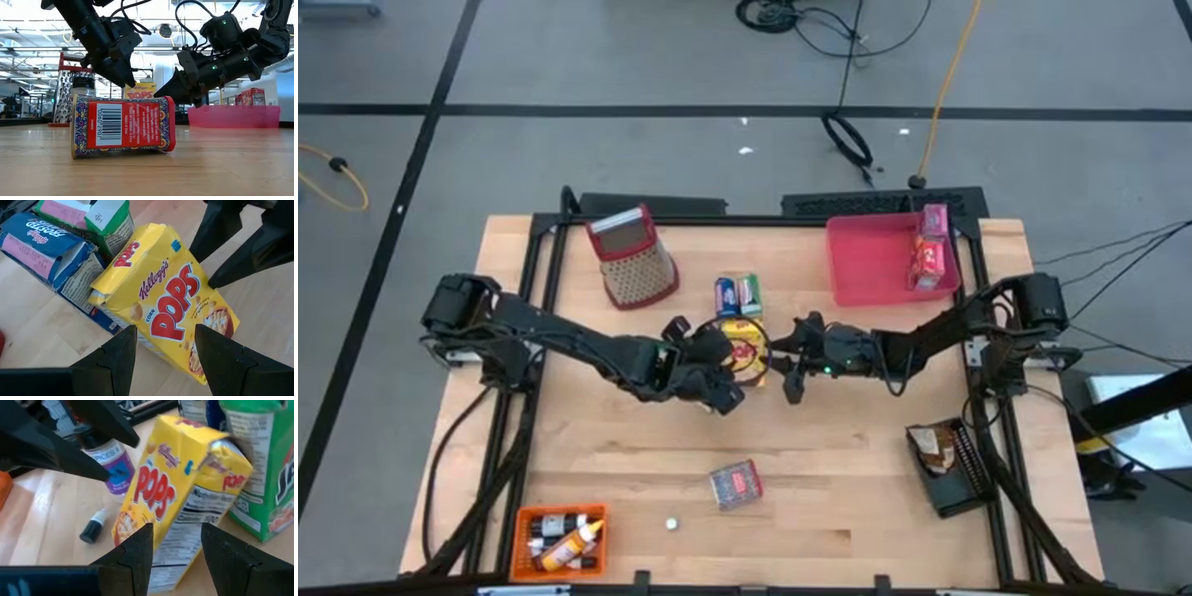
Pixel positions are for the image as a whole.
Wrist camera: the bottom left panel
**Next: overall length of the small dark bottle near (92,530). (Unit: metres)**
The longest measurement of the small dark bottle near (92,530) is around 0.050 metres.

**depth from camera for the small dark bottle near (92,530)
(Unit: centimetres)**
The distance from the camera to the small dark bottle near (92,530) is 21.6 centimetres.

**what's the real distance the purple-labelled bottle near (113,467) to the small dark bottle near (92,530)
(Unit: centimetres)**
The vector from the purple-labelled bottle near (113,467) to the small dark bottle near (92,530) has a length of 8.1 centimetres.

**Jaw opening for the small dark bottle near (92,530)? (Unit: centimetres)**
The small dark bottle near (92,530) is approximately 1.9 centimetres in width.

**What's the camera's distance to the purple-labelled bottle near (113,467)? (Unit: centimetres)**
The range from the camera to the purple-labelled bottle near (113,467) is 21.4 centimetres.

